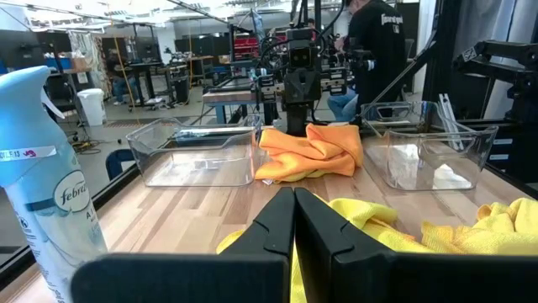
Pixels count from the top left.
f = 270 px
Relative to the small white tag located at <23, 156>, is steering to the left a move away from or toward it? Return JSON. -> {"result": "toward"}
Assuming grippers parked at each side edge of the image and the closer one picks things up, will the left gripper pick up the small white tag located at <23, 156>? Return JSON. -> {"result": "yes"}
